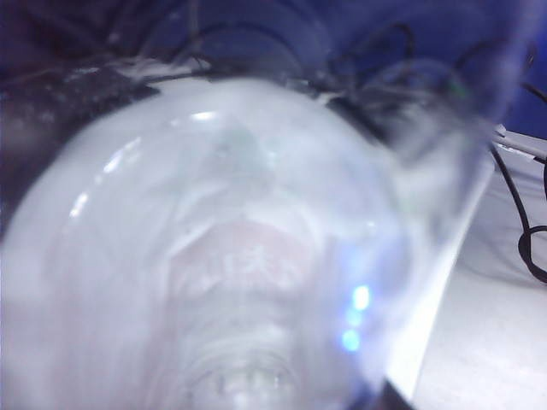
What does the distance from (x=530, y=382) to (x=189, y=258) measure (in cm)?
17.6

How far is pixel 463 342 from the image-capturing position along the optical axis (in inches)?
7.97

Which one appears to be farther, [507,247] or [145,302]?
[507,247]

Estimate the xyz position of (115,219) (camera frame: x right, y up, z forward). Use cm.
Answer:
(-9.3, -0.7, 21.9)

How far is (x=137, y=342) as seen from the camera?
0.175 meters

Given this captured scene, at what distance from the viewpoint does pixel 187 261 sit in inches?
7.96

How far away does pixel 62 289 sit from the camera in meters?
0.192

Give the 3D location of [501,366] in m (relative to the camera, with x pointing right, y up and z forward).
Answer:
(0.107, -0.079, 0.190)

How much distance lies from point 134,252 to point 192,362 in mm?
68

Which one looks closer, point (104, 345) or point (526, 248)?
point (104, 345)

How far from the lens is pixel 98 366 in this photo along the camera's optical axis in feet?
0.554

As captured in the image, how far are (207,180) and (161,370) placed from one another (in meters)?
0.117

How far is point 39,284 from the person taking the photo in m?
0.194

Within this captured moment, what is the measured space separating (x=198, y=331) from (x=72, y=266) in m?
0.077

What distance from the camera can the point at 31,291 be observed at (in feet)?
0.628

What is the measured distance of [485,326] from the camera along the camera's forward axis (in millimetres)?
209

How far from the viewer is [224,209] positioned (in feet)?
0.753

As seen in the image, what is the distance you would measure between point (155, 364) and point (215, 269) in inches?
2.05

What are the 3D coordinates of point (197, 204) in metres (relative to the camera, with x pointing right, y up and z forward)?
(-0.050, 0.001, 0.231)
